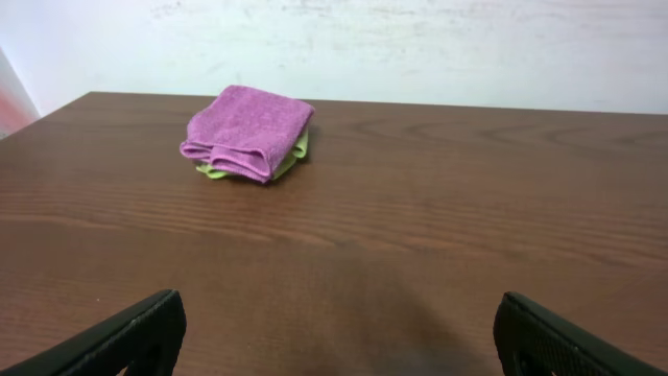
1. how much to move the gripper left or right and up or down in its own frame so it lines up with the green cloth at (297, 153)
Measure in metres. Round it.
0.05 m left and 0.07 m down
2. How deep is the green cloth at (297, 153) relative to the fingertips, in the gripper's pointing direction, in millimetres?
323 mm
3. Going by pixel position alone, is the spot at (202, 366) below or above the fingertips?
Below
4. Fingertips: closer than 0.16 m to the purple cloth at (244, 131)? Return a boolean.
False
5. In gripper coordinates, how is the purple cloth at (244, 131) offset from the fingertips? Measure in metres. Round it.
0.11 m left, 0.04 m down and 0.32 m forward
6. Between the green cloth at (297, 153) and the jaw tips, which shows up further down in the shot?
The jaw tips
